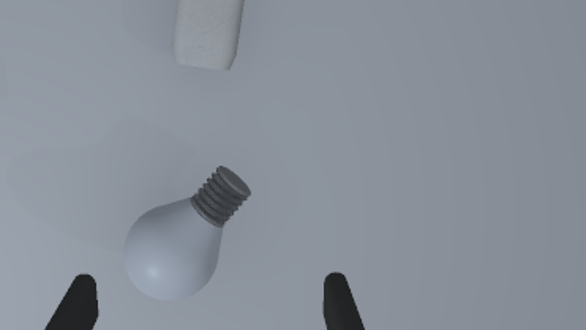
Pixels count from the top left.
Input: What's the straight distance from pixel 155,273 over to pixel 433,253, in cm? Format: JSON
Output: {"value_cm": 12.1}
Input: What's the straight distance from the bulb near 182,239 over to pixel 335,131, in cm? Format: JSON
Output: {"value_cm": 7.6}
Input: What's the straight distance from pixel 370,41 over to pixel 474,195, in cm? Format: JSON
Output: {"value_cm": 8.0}
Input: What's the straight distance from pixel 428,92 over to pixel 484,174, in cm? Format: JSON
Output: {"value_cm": 4.4}
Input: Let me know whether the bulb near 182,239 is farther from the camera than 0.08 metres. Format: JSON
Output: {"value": true}
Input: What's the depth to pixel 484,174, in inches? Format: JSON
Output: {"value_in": 9.2}
